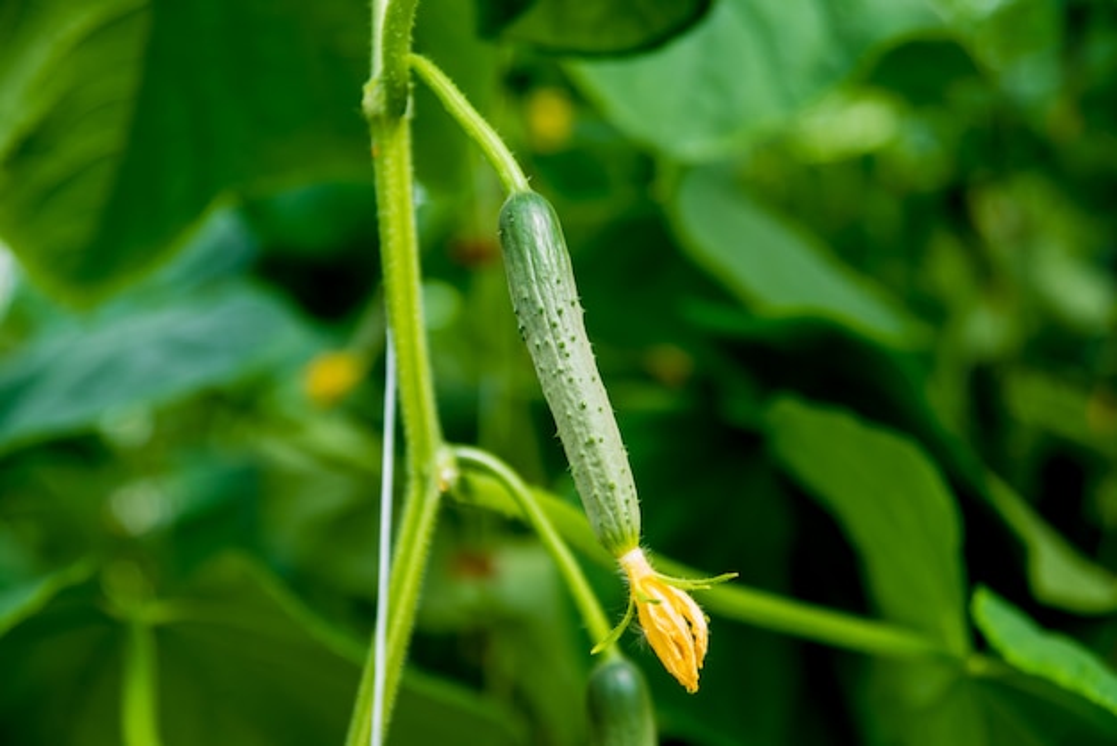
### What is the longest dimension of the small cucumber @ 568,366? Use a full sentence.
From one end to the other, the small cucumber @ 568,366 is roughly 8 cm.

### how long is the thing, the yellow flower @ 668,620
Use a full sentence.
The estimated length of the yellow flower @ 668,620 is 3 cm.

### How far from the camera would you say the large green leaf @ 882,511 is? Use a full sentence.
The large green leaf @ 882,511 has a depth from the camera of 62 cm.

